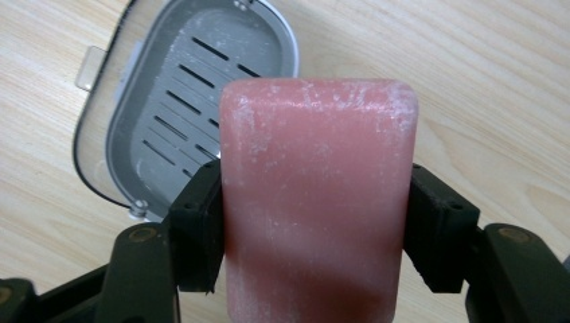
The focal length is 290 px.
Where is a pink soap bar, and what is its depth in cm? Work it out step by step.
Position in the image: (319, 133)
Edges: (225, 201), (406, 201)
Size in the image = 406 - 225 = 181 px
Real size ≈ 4.9 cm
Distance = focal length * real size / size in the image = 290 * 4.9 / 181 = 7.9 cm
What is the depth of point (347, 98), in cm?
7.0
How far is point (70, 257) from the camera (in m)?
0.219
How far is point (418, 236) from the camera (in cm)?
8.0
